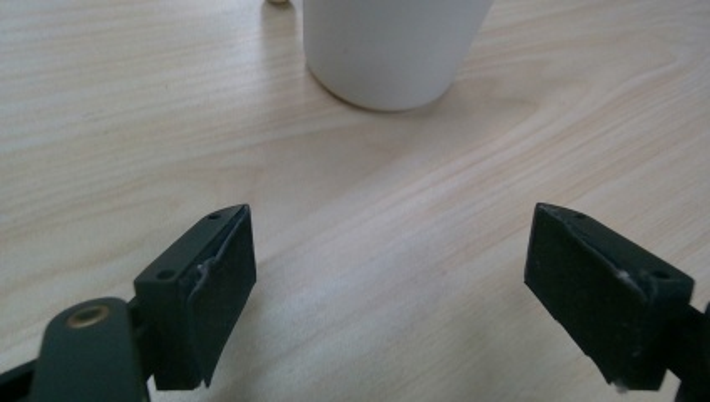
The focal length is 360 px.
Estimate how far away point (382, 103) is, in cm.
14.7
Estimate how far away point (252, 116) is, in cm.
14.5
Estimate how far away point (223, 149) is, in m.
0.136
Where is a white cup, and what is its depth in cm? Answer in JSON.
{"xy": [387, 46], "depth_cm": 12.3}
